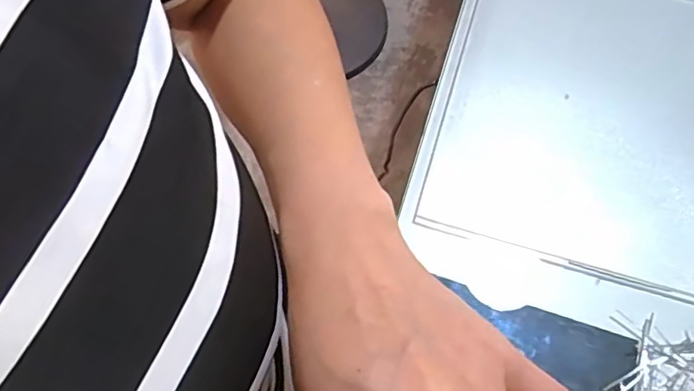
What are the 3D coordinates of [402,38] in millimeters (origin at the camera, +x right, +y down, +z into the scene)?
(129, -360, 1290)

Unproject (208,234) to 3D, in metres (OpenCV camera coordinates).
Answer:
(-0.047, 0.013, 0.200)

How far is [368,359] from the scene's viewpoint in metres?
0.205

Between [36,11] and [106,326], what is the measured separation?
0.096 meters

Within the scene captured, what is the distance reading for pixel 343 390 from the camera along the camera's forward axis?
7.94 inches

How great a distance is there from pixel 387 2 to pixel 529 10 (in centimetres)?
100.5

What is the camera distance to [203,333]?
197mm

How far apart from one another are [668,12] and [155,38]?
328 mm

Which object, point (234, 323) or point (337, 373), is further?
point (234, 323)

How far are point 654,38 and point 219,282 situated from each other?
0.351 m

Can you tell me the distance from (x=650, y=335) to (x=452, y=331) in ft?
0.357

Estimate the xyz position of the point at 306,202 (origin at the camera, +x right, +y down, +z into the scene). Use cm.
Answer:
(-1.7, 0.3, 25.4)

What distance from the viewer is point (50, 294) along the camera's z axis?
164mm

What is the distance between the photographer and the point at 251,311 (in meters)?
0.377

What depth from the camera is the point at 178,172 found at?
20.7 cm

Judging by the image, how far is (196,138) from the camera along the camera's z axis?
0.712 feet

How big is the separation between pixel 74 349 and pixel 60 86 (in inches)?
3.10

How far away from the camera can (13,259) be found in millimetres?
157

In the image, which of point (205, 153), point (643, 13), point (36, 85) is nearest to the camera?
point (36, 85)

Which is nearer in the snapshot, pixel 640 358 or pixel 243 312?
pixel 640 358

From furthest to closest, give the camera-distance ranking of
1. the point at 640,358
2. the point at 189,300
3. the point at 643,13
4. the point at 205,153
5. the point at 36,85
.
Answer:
the point at 643,13 → the point at 640,358 → the point at 205,153 → the point at 189,300 → the point at 36,85

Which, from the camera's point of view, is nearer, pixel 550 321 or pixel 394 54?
pixel 550 321

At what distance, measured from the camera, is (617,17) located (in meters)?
0.377
